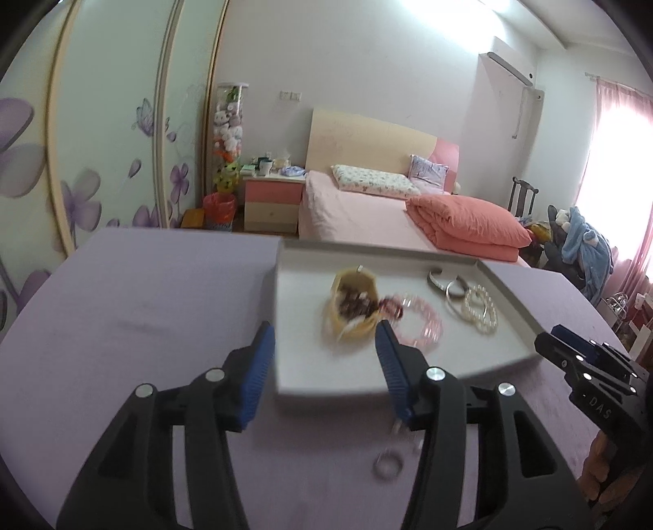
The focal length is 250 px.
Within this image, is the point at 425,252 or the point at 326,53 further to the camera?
the point at 326,53

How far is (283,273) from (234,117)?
180.9 cm

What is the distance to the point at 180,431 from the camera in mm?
125

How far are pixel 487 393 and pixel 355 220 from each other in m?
1.28

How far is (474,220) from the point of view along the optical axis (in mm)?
1127

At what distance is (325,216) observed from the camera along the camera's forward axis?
130.2cm

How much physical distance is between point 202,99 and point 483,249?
220.4 cm

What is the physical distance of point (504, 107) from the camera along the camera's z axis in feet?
6.14

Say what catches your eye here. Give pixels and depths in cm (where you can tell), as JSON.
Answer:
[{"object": "pink bead bracelet", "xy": [429, 323]}, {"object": "pink bed", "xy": [367, 212], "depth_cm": 143.7}, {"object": "white tray", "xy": [506, 343], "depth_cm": 24.8}, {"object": "nightstand", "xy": [272, 204], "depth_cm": 184.4}, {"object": "purple table", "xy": [135, 326], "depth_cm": 18.8}, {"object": "flowered wardrobe", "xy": [102, 143]}]

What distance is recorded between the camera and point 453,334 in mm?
254

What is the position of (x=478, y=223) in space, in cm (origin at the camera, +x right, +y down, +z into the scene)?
(79.8, -22.5, 112.6)

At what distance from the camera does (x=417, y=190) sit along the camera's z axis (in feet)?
5.86

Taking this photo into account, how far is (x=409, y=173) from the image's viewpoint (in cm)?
206.0

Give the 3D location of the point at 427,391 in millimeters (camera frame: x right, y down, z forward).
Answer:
(33, 40, 68)

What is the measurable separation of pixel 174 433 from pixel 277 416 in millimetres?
78

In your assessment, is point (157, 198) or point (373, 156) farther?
point (373, 156)

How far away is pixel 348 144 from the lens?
1934mm

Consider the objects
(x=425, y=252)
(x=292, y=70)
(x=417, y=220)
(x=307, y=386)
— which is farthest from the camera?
(x=292, y=70)
